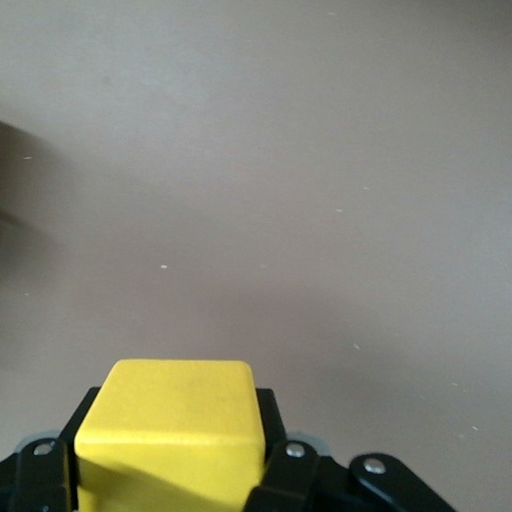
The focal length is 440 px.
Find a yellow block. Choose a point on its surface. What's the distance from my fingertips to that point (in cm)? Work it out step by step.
Where the fingertips would meet: at (183, 412), depth ≈ 16.4 cm
Yellow block: at (170, 437), depth ≈ 10.8 cm
Forward = object depth − fingertip depth = 10.8 − 16.4 = -5.6 cm
Right of the fingertips ≈ 0.0 cm
Down from the fingertips ≈ -1.4 cm
Straight-line distance = √(forward² + right² + down²) = √((-5.6)² + 0.0² + (-1.4)²) = 5.8 cm
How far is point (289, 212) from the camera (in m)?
0.448
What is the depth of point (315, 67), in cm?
42.7
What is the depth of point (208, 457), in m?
0.108
